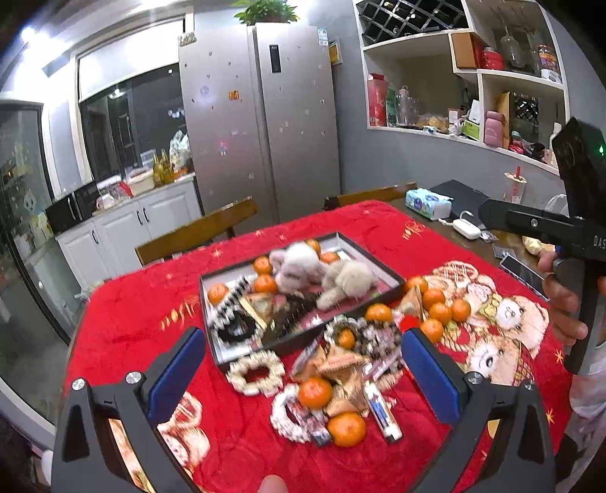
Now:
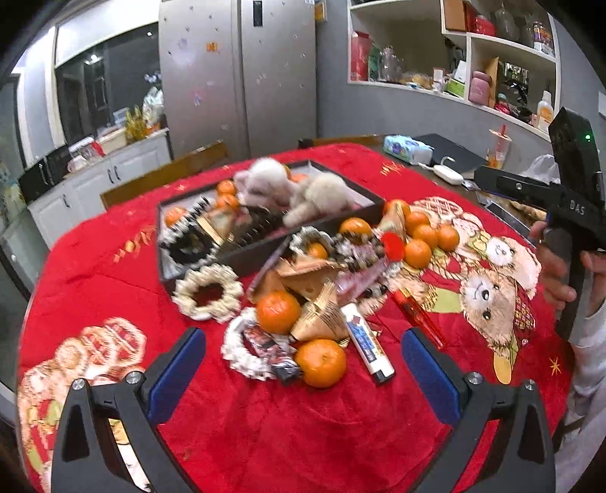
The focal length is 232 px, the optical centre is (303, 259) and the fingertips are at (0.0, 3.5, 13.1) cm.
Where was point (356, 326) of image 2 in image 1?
[375, 402]
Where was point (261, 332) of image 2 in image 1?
[301, 407]
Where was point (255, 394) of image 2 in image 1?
[296, 451]
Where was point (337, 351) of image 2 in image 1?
[359, 421]
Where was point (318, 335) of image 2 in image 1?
[345, 411]
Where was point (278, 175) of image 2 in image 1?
[310, 260]
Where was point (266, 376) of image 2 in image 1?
[305, 439]
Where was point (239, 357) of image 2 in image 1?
[285, 426]
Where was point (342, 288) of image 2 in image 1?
[366, 372]
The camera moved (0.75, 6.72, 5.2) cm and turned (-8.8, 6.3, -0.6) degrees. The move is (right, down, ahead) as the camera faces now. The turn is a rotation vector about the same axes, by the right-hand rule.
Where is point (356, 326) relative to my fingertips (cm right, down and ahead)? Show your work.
Match in image 1: (375, 402)
Lens distortion: too large to triangulate
Estimated depth ≈ 19.7 cm
Right of the camera ≈ 4.7 cm
Down from the camera ≈ 5.9 cm
From the fingertips = (right, down, depth) − fingertips = (4.7, 5.9, 19.7) − (0.0, 3.5, 13.1) = (4.7, 2.4, 6.6) cm
Between the fingers? no
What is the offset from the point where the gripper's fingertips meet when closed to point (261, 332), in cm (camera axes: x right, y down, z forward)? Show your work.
Match in image 1: (301, 407)
Lens distortion: too large to triangulate
Estimated depth ≈ 19.8 cm
Right of the camera ≈ -3.8 cm
Down from the camera ≈ 6.5 cm
From the fingertips = (right, down, depth) − fingertips = (-3.8, 6.5, 19.8) − (0.0, 3.5, 13.1) = (-3.8, 3.0, 6.7) cm
Between the fingers? no
